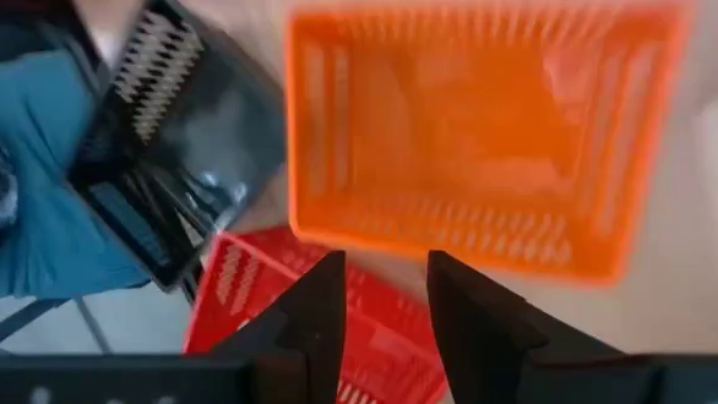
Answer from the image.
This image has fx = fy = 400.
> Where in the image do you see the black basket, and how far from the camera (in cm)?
x=179, y=164, 28.2 cm
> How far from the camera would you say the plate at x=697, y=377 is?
I don't see the plate anywhere in the frame.
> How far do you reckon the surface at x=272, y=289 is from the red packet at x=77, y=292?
I'd need a view that shows the red packet, and this one doesn't.
